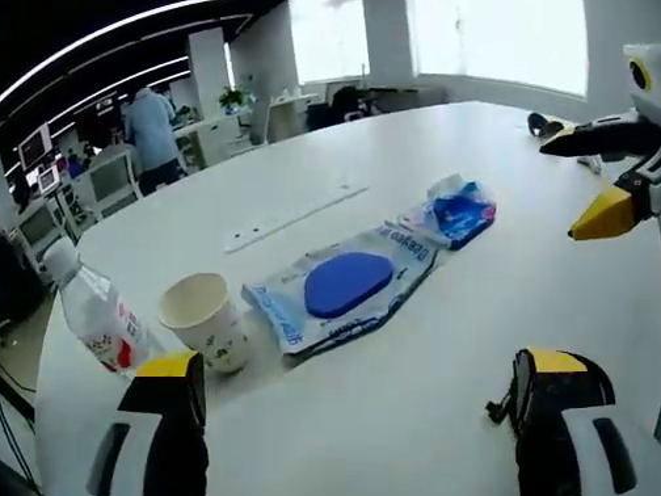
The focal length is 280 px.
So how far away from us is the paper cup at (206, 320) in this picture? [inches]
It's 7.7 inches away.
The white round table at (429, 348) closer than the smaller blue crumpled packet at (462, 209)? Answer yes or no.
yes
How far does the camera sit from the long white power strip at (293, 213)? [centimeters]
Approximately 48.7 centimeters.
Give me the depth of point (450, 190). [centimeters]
Estimated at 38.1 centimeters.
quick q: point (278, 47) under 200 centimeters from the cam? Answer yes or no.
no
